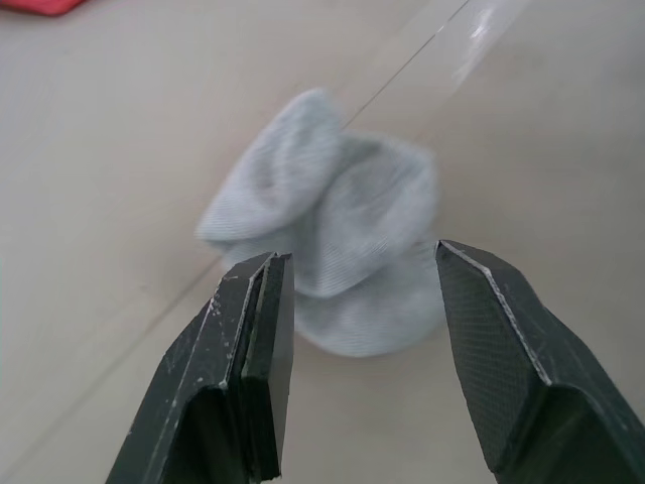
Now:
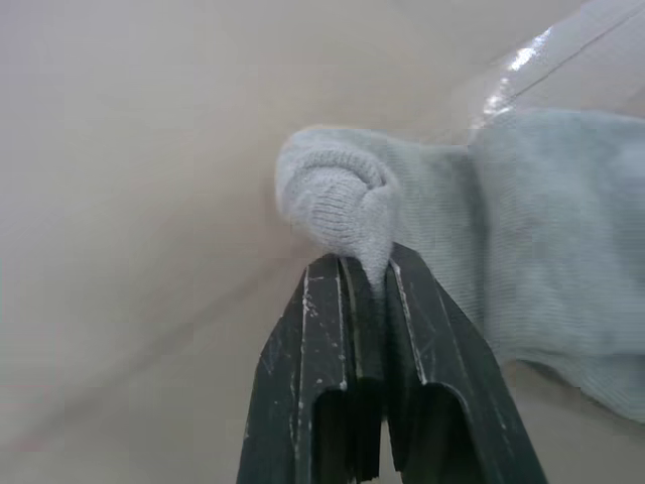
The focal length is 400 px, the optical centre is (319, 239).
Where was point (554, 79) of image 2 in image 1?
[452, 26]
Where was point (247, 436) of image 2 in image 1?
on the gripper
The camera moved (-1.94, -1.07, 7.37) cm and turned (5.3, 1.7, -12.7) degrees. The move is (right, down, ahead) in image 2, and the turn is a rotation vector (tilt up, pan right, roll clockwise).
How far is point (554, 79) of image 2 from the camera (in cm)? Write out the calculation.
In image 1: (452, 26)
Lens distortion: small
Corrected for the turn = (452, 26) rotated by (-5.3, -1.7, 12.7) degrees = (471, 104)
Shift in x = 471 − 554 = -83 px
Pixels from centre = 471 − 319 = 152 px
Depth = (focal length × move right − pixels from centre × move ahead) / shift = (400 × (-1.94) − 152 × 7.37) / (-83) = (-776 − 1120.24) / (-83) = -1896.24 / (-83) = 22.8 cm
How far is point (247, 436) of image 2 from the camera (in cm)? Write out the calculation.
In image 1: it moves with the camera, so can't triangulate
Depth by eye ≈ 5.5 cm
